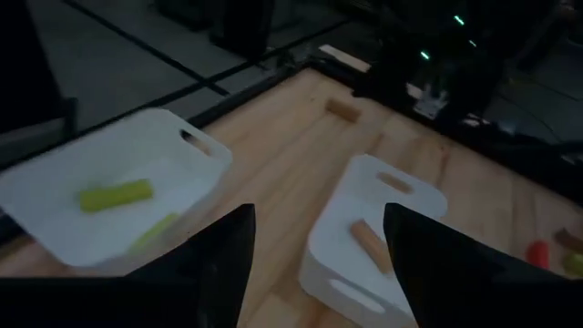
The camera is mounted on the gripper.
Check: the tan block at (369, 243) nearer than 0.52 metres to camera? Yep.
which is nearer, the point at (547, 104) or the point at (253, 273) The point at (253, 273).
How far is the point at (485, 181) from where the picture was taken, in m? 0.599 metres.
Would the point at (158, 186) be more than 0.3 metres from the camera in this shot? Yep.
What distance separates the point at (82, 18) from the camera, in m? 2.468 metres.
